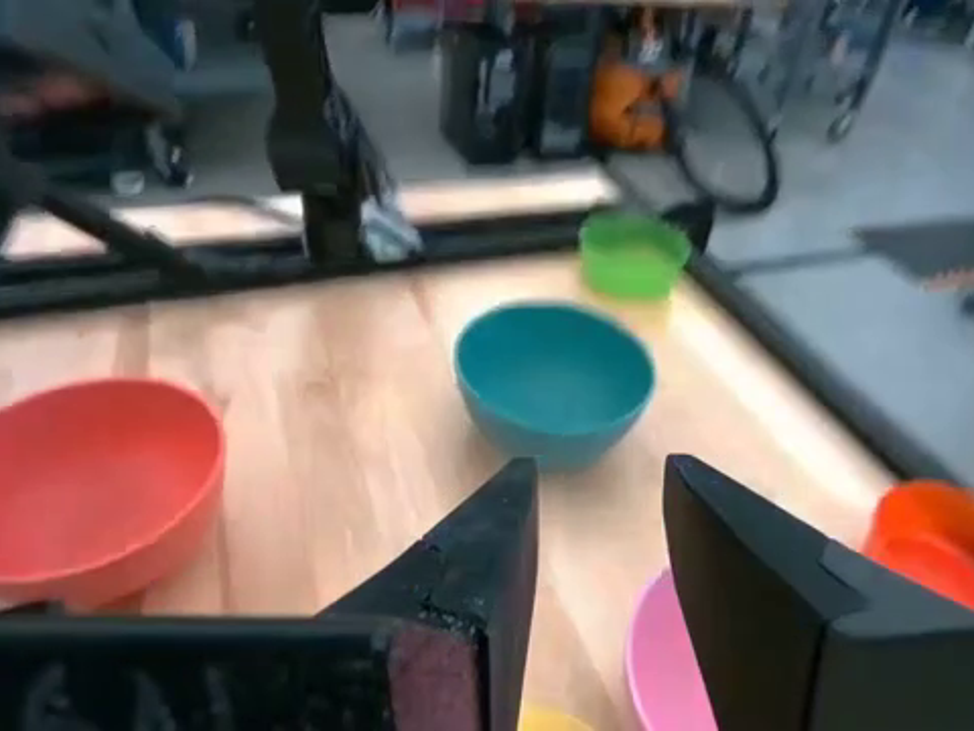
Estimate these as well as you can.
Along the approach direction, how far is the pink bowl at (668, 697) past the fingertips? (in millimetres)
174
How far forward, along the gripper's axis, is the blue bowl at (552, 364) from the tips of the jaws? (in millimetres)
410
sideways offset the pink bowl at (668, 697) vs gripper
(in millimetres)
63 right
vertical gripper-frame offset to the pink bowl at (668, 697)? (in millimetres)
235 down
